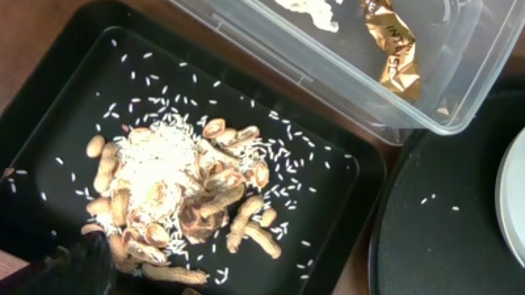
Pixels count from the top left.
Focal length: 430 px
The hand-frame displacement from the fingertips to the round black tray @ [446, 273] is twelve centimetres right, twenty-five centimetres down and twenty-one centimetres forward.
